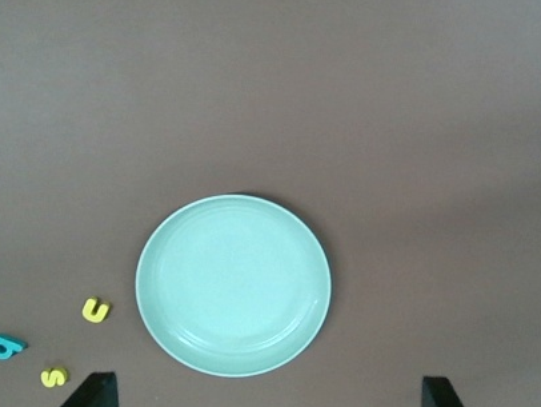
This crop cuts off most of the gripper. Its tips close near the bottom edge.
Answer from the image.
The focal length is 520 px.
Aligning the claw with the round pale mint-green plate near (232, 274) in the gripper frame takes 6.6 cm to the left and 6.3 cm down.
